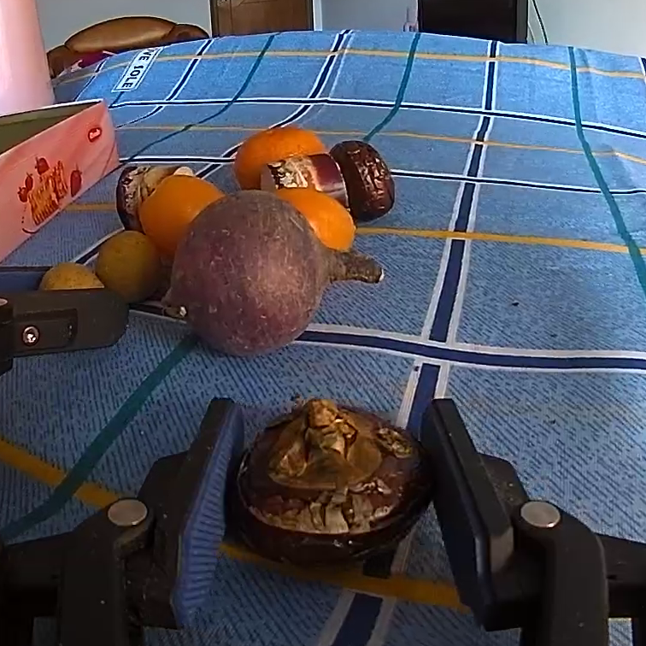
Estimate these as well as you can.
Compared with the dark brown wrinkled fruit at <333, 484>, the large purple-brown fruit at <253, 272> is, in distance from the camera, farther.
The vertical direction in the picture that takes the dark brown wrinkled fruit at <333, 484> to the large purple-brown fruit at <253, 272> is up.
